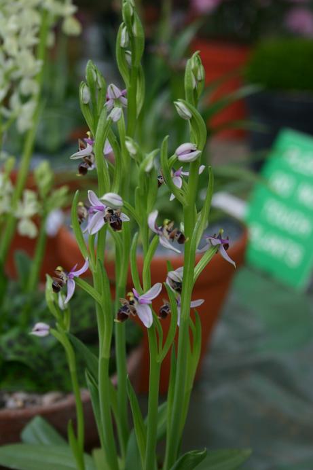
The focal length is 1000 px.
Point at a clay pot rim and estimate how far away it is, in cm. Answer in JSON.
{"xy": [177, 261], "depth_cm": 86.5}
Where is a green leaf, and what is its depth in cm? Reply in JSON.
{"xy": [137, 421], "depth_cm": 58.7}
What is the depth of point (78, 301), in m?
0.82
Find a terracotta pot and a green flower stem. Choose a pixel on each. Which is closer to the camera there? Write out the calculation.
Terracotta pot: at (202, 290), depth ≈ 90.1 cm
Green flower stem: at (101, 308), depth ≈ 58.4 cm
Comparison: 58.4 < 90.1
Closer: green flower stem
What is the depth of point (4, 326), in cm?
80.1
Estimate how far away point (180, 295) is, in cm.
56.3
